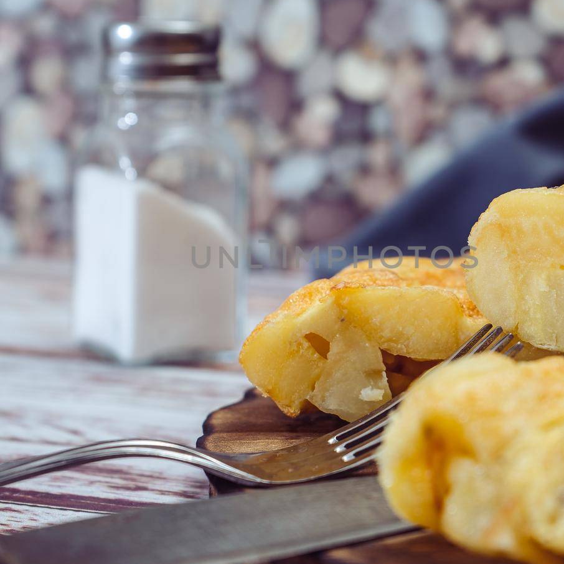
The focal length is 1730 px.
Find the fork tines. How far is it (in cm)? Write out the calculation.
Location: (378, 418)
Edge pixels: (338, 452), (503, 331)
Apparent size = √((503 - 338)² + (452 - 331)²) = 205 px
True size ≈ 4.5 cm
Distance from the camera = focal length · true size / apparent size = 1730 · 4.5 / 205 = 38.0 cm
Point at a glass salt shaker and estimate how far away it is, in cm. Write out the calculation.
Location: (160, 204)
Edge pixels: (157, 360), (160, 25)
Apparent size = √((160 - 157)² + (360 - 25)²) = 335 px
True size ≈ 9.9 cm
Distance from the camera = focal length · true size / apparent size = 1730 · 9.9 / 335 = 51.1 cm
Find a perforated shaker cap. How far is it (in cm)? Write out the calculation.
Location: (161, 51)
Edge pixels: (104, 50), (218, 51)
Apparent size = √((218 - 104)² + (51 - 50)²) = 114 px
True size ≈ 3.4 cm
Distance from the camera = focal length · true size / apparent size = 1730 · 3.4 / 114 = 51.6 cm
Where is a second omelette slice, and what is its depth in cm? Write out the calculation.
Location: (360, 336)
Edge pixels: (250, 378), (467, 296)
Apparent size = √((467 - 250)² + (378 - 296)²) = 232 px
True size ≈ 5.4 cm
Distance from the camera = focal length · true size / apparent size = 1730 · 5.4 / 232 = 40.3 cm
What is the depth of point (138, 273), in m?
0.50
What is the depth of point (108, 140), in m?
0.53
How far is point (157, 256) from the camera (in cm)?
50.6
